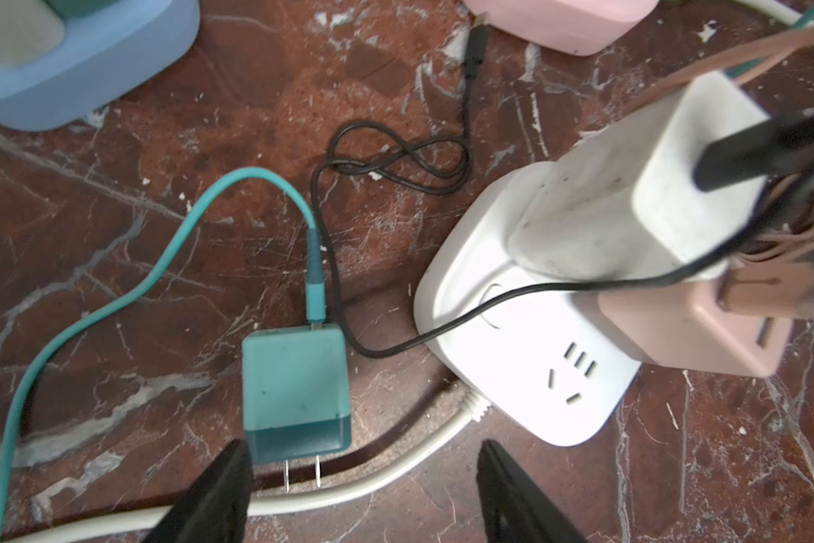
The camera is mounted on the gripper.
If this photo were rotated 360 degrees, which side would the white socket @ (541, 378) be on, left or right?
right

From the camera's perspective, is 'to the left of the teal plug @ (295, 388)' a wrong description of where the white socket @ (541, 378) is?
yes

In pixel coordinates where y counts downward from the top row, which of the marble @ (86, 276) or the white socket @ (541, 378) has the larger y value?
the white socket

If a laser pointer held at the teal plug @ (295, 388) put its dot on the marble @ (86, 276), in which direction across the image was it shining, right or left?
left

